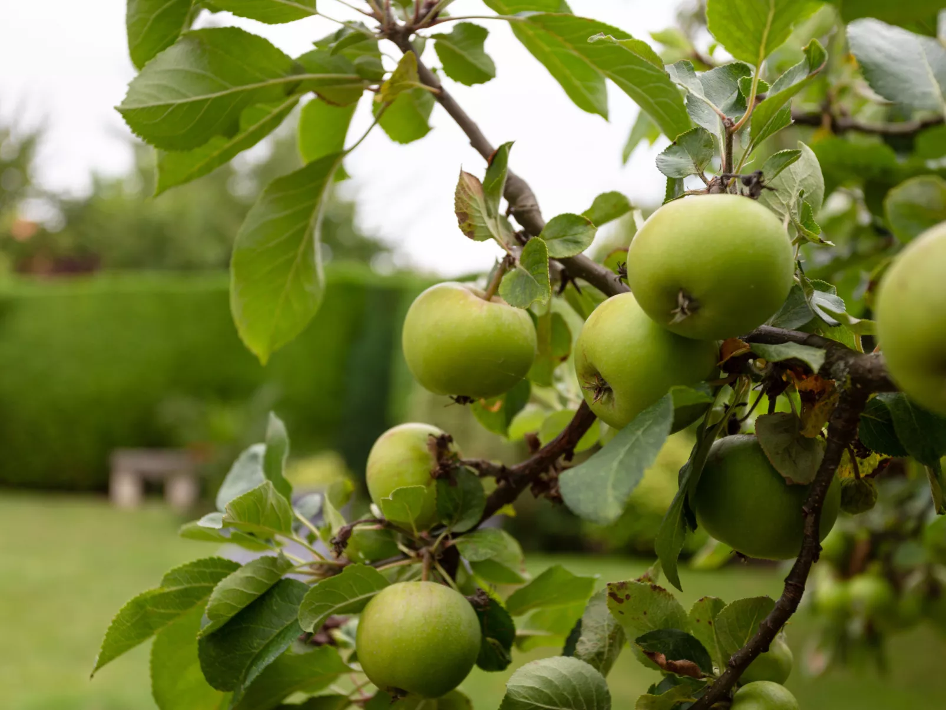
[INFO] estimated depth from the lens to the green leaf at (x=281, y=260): 662 mm.
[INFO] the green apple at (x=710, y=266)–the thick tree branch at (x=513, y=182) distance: 159 mm.
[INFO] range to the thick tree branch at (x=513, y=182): 594 mm.
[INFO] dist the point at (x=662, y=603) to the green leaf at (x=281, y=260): 270 mm.
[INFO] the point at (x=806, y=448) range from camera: 497 mm.
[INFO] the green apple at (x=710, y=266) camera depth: 458 mm.
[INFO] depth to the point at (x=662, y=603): 546 mm.
